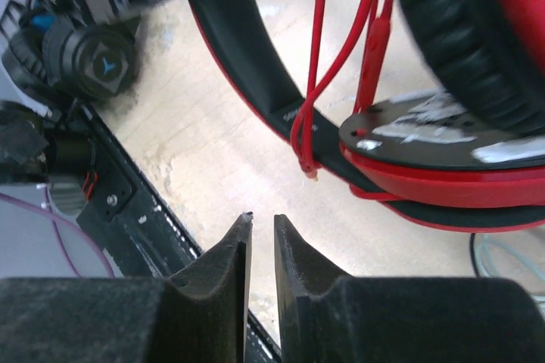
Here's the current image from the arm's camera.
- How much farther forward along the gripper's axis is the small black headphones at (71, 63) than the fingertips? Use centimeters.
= 24.1
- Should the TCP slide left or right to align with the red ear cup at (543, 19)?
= right
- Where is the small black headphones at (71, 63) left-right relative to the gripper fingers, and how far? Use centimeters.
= left 20.7
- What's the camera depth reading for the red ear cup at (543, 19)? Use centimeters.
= 6.0
